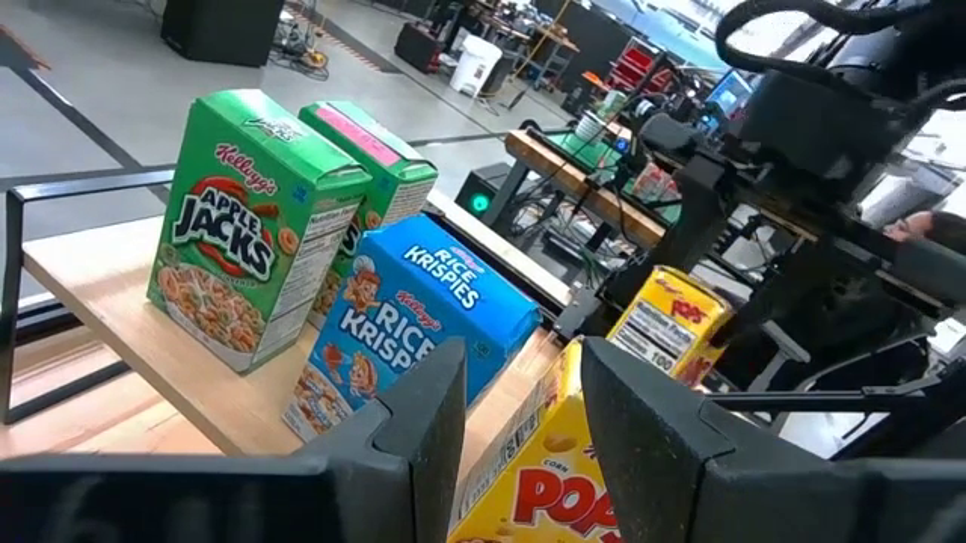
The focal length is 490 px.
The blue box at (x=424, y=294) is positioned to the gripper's left.
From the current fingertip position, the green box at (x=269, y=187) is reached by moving 10.6 cm to the left, 1.9 cm up and 11.8 cm forward.
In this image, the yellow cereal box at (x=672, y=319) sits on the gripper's right.
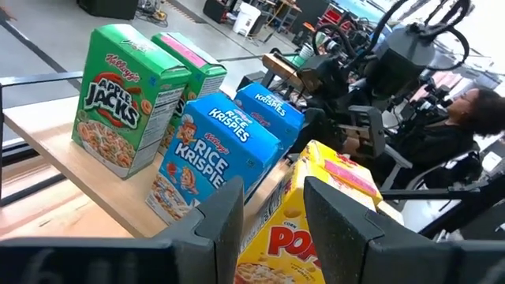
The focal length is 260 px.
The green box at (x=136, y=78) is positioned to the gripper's left.
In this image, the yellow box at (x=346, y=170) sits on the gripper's right.
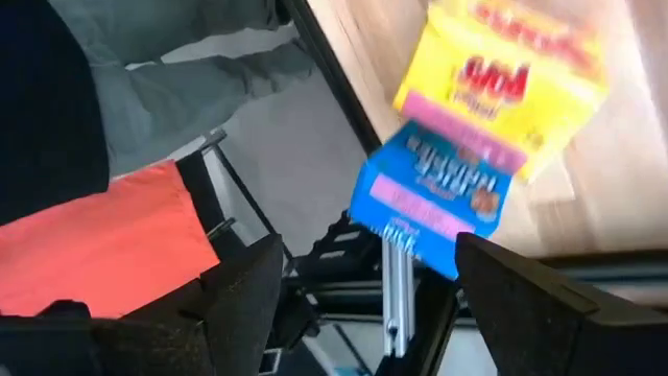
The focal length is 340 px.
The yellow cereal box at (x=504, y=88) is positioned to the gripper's right.
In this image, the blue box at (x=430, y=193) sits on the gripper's right.
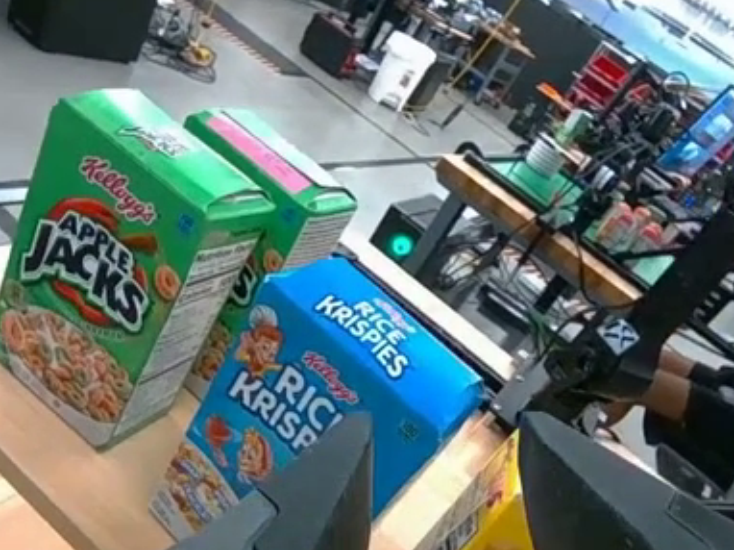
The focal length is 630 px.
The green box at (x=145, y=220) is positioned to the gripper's left.
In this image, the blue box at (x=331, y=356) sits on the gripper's left.
